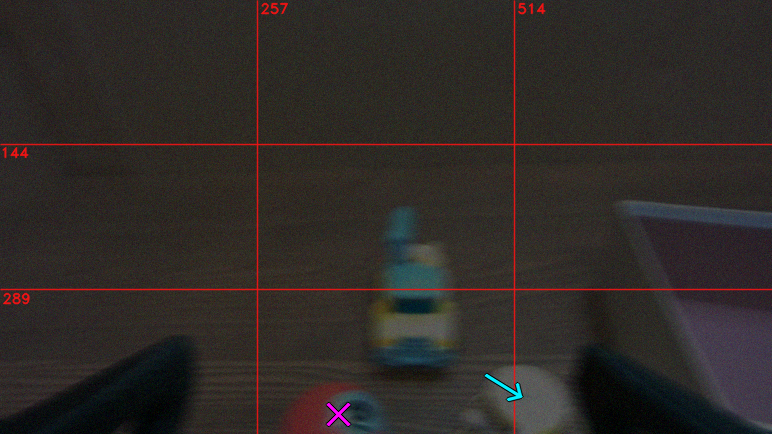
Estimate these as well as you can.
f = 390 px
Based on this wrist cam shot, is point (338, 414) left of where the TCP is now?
Yes.
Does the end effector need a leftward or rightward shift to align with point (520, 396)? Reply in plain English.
Pretty sure it's right.
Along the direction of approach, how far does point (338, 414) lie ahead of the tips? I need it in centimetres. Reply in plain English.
Still 6.7 cm.
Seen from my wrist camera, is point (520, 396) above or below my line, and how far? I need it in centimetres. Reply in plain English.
Just 14.9 cm down.
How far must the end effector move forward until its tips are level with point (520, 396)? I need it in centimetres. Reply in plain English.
Close to 11.1 cm.
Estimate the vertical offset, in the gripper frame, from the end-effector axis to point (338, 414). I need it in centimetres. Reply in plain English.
Approximately 10.9 cm down.
